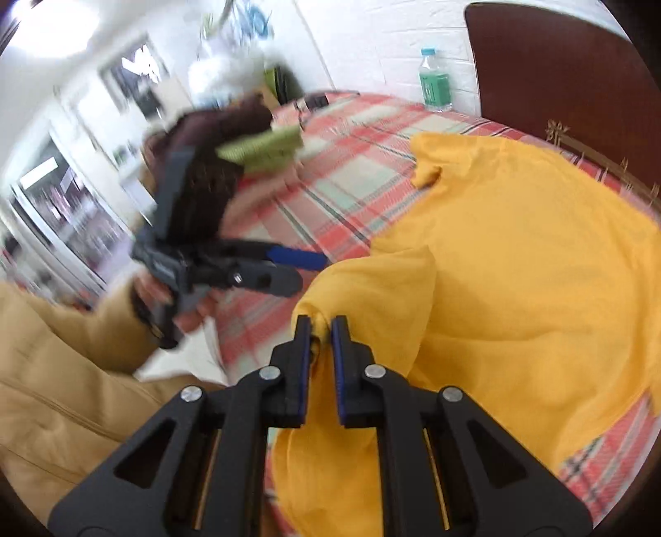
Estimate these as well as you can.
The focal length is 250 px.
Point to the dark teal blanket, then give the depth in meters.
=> No dark teal blanket in view
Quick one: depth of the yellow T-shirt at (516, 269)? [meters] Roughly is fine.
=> Approximately 0.18m
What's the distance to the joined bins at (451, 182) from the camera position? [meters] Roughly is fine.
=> Joined bins not visible
